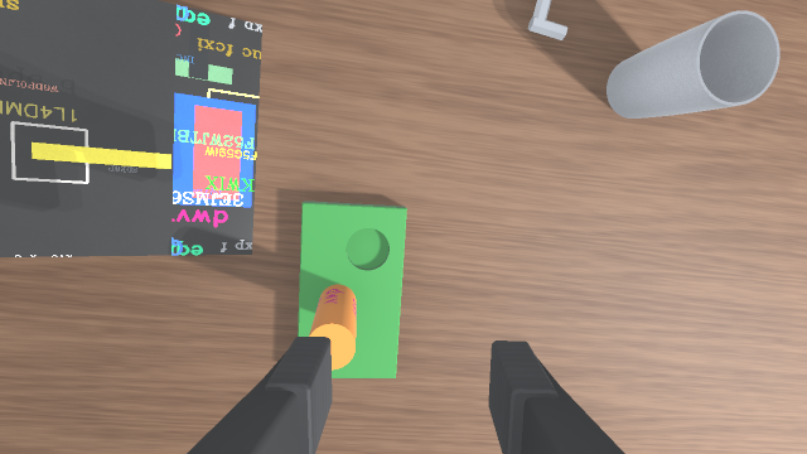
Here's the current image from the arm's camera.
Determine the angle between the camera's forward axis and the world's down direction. approximately 10°
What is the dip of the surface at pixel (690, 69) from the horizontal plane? approximately 89°
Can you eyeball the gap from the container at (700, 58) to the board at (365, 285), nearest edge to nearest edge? approximately 112 mm
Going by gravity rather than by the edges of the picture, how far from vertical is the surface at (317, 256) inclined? approximately 90°
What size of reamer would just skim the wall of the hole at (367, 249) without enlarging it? approximately 20 mm
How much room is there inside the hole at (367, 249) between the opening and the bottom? approximately 4 mm
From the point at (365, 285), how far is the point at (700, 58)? approximately 178 mm
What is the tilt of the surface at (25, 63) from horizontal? approximately 22°
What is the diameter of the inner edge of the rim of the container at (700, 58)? approximately 30 mm
